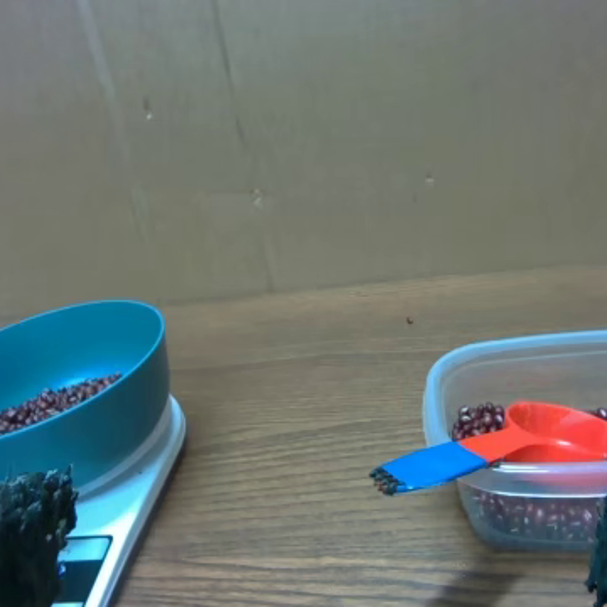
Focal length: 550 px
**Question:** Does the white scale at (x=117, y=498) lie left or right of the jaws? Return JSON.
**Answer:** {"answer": "left"}

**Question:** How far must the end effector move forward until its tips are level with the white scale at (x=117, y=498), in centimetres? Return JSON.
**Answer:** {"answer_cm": 18.6}

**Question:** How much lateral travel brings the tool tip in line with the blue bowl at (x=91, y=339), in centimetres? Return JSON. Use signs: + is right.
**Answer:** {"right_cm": -19.6}

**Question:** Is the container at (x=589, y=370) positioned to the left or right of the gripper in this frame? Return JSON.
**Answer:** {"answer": "right"}

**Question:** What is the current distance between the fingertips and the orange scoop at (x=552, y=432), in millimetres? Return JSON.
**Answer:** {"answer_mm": 220}

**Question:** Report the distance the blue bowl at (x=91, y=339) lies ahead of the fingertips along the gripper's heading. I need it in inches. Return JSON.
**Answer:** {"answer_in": 11.9}

